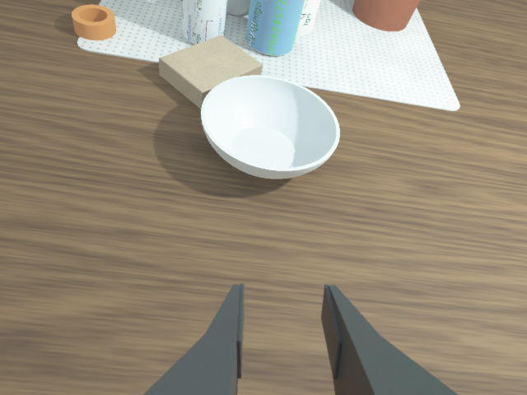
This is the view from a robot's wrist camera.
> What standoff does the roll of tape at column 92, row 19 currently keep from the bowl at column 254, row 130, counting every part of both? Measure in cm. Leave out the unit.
18.3
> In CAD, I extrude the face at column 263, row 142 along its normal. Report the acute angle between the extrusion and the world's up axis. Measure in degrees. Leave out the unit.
0
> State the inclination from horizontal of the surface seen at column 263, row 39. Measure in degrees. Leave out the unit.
90
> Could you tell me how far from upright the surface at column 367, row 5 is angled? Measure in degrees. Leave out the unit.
3
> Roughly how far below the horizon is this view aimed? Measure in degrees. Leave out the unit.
51
